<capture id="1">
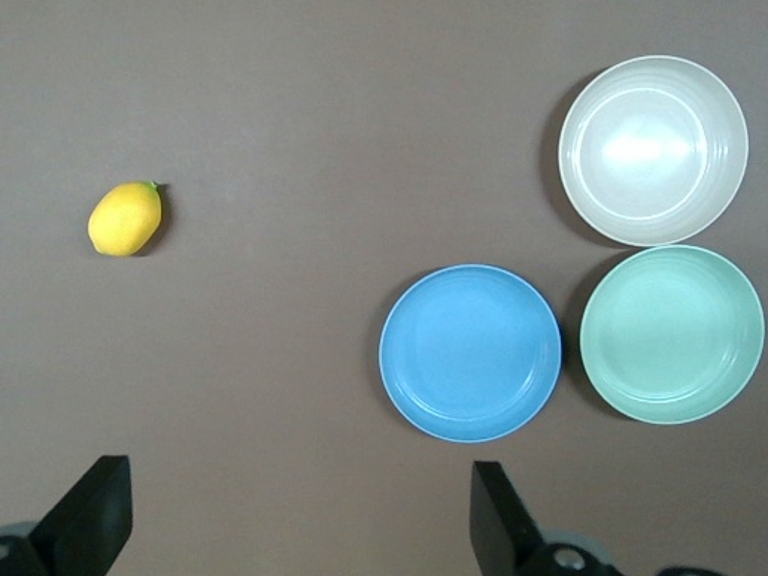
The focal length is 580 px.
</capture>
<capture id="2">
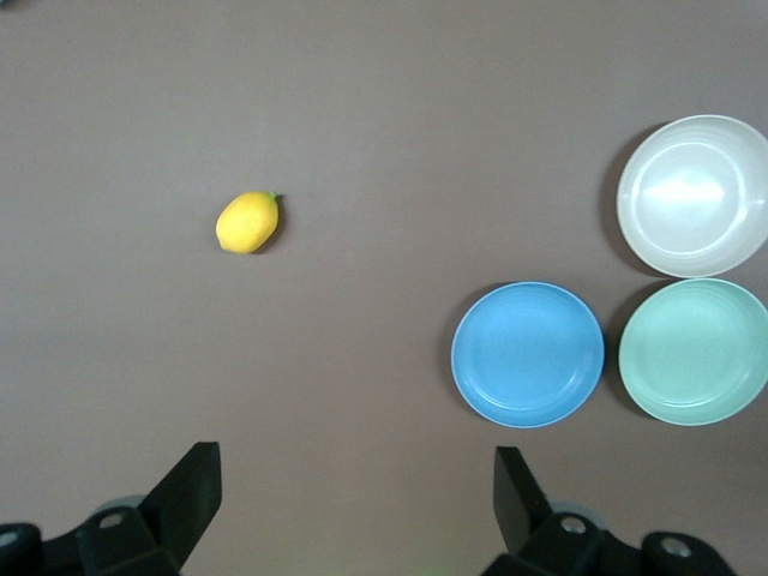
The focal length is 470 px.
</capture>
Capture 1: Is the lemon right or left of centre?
left
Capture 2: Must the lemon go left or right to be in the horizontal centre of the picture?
right
